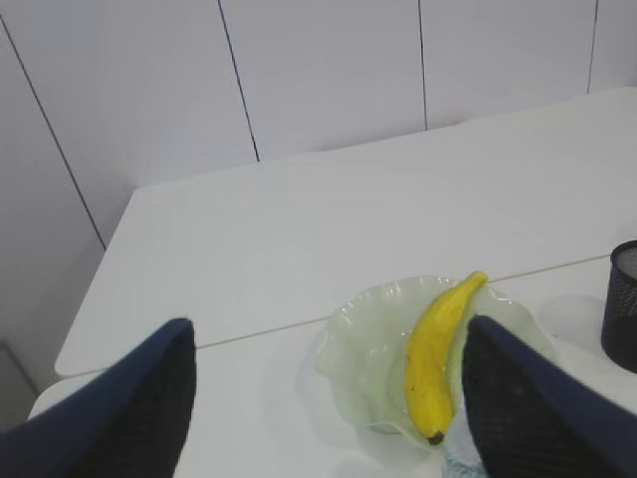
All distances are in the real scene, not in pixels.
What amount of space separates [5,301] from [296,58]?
2.868 ft

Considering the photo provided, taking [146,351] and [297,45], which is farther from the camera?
[297,45]

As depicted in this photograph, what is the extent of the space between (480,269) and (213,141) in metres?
0.647

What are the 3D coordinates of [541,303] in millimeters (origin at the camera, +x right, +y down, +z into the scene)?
(257, 93, 568)

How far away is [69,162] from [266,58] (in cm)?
46.5

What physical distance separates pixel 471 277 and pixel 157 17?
752 mm

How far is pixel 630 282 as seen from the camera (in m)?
0.435

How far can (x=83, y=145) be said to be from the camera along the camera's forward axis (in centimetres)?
101.6

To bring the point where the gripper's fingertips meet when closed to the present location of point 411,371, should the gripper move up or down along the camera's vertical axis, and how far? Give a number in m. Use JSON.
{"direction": "down", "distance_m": 0.104}

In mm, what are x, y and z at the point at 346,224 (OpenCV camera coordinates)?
(45, 3, 795)

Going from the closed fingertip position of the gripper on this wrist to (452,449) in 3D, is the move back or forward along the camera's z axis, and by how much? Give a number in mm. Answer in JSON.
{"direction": "forward", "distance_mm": 171}

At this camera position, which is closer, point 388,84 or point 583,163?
point 583,163

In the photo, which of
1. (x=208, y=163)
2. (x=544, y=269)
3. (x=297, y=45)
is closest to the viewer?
(x=544, y=269)

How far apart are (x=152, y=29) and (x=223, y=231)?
0.415 m

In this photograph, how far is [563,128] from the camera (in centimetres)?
99.1

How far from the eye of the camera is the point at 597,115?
40.31 inches

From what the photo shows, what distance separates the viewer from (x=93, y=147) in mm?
1021

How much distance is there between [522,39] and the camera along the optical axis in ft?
3.427

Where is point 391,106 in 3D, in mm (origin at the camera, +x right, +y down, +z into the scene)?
(159, -256, 1073)

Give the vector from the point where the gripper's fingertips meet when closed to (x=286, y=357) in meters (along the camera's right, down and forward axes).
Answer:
(-0.040, 0.121, 0.435)

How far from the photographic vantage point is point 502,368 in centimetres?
9.5

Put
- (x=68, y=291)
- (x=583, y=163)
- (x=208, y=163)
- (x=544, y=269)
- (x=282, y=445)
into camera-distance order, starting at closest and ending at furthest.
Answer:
1. (x=282, y=445)
2. (x=544, y=269)
3. (x=583, y=163)
4. (x=208, y=163)
5. (x=68, y=291)

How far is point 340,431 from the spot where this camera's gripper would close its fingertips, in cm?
37.8

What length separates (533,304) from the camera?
0.568 meters

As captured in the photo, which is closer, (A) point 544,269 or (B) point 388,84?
(A) point 544,269

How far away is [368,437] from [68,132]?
2.840 ft

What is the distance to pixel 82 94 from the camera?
0.966 m
